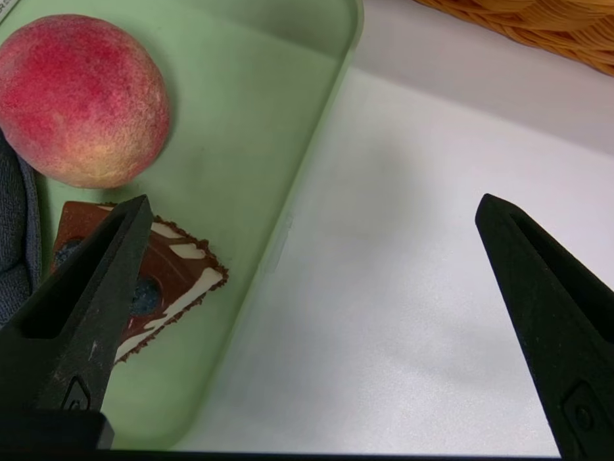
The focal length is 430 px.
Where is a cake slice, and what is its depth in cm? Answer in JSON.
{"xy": [183, 272], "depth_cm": 17.7}
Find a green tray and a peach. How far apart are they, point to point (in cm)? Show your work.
Green tray: pixel (250, 45), depth ≈ 22.7 cm
Peach: pixel (75, 83), depth ≈ 16.2 cm
Offset across the image ≈ 7.6 cm
Depth offset = 22.7 − 16.2 = 6.5 cm
Straight-line distance = √(offset across the image² + depth offset²) = √(7.6² + 6.5²) = 10.0 cm
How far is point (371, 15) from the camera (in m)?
0.223
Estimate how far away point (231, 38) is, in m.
0.228
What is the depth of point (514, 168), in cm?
21.2
